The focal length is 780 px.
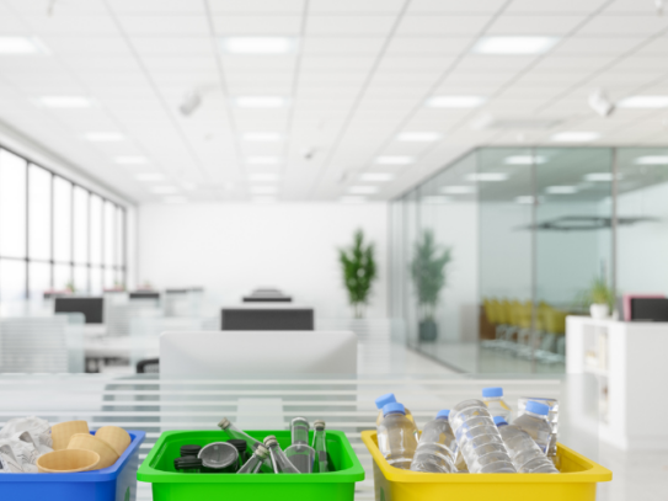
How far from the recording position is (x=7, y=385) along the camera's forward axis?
4.68 ft

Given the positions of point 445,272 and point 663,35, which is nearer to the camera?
point 663,35

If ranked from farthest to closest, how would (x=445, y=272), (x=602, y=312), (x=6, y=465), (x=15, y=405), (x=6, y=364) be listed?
(x=445, y=272) → (x=602, y=312) → (x=6, y=364) → (x=15, y=405) → (x=6, y=465)

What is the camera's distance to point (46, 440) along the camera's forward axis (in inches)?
43.5

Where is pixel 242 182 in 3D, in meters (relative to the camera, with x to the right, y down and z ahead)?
(-1.48, -1.09, 12.55)

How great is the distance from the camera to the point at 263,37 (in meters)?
5.27

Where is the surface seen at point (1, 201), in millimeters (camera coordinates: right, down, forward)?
(-3889, -577, 8858)

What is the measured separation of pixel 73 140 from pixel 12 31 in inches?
155

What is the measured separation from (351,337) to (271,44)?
13.7 ft

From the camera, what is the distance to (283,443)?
3.95 feet

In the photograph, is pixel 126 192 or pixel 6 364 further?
pixel 126 192

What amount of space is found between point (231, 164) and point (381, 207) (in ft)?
19.9

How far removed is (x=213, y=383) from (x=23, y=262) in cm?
894

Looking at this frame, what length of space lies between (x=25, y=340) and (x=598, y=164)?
7.30m

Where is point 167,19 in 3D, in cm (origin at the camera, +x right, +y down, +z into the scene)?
(-103, -143, 481)

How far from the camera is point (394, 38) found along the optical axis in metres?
5.32

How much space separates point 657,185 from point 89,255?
28.1 ft

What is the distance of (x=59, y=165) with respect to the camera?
410 inches

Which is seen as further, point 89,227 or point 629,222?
point 89,227

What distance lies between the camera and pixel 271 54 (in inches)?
221

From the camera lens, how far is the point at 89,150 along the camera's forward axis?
31.2 ft

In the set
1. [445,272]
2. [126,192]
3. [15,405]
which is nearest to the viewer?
[15,405]

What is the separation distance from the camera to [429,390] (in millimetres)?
1483
